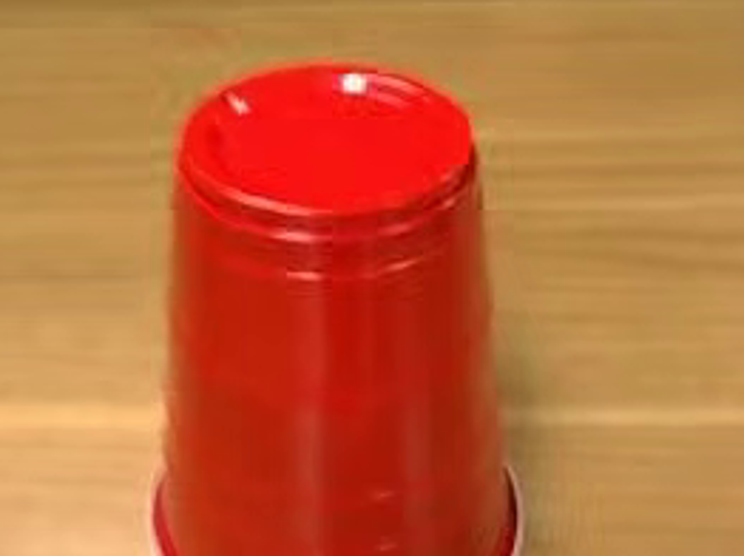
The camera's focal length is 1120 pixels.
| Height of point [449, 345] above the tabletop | 75 millimetres |
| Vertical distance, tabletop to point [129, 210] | 0 millimetres |
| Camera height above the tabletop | 232 millimetres |
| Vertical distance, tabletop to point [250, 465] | 51 millimetres |
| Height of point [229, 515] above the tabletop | 35 millimetres |
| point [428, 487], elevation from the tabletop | 43 millimetres |
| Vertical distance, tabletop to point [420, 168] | 111 millimetres |
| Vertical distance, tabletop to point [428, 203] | 109 millimetres |
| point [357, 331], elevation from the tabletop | 86 millimetres |
